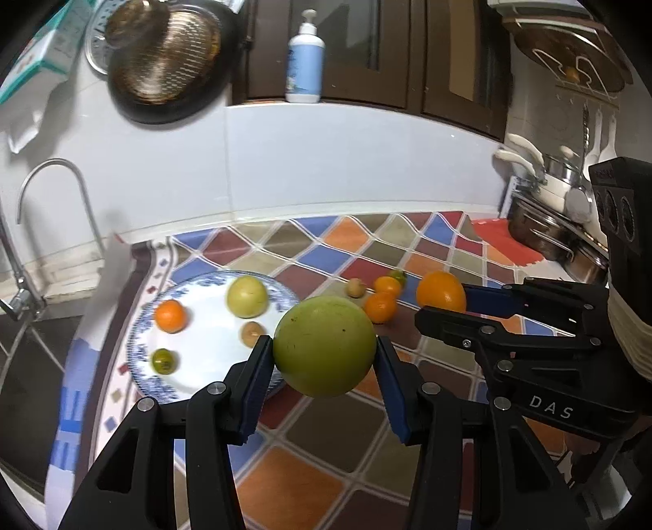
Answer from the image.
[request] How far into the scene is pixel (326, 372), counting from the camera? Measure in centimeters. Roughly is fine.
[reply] 10 centimeters
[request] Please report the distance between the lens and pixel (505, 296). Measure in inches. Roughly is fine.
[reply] 5 inches
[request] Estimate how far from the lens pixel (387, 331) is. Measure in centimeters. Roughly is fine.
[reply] 29 centimeters
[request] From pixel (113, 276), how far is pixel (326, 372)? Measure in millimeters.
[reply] 386 millimeters
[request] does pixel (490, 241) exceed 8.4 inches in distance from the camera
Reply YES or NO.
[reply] YES
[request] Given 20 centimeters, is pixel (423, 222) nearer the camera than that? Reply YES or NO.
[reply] NO
